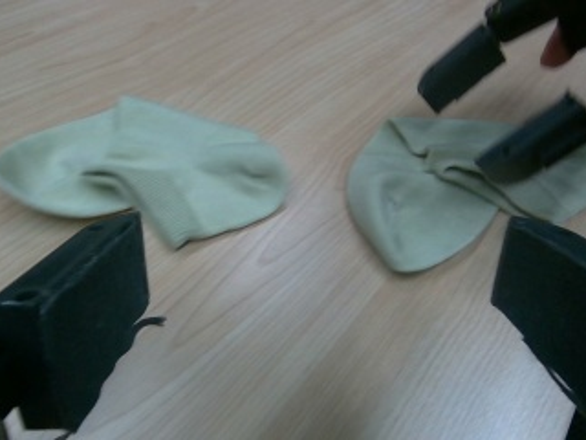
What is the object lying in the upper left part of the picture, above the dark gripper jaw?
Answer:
It is a pale green sock.
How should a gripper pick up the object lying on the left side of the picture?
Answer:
It should pinch a raised fold of the fabric gently and lift slowly, so that the material does not slip.
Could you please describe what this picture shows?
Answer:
Two pale green socks lie folded over on a light wood-grain surface, with dark gripper jaws at the lower left and right and black finger-like pieces reaching in from the upper right.
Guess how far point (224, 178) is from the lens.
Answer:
Looks like 8.0 inches.
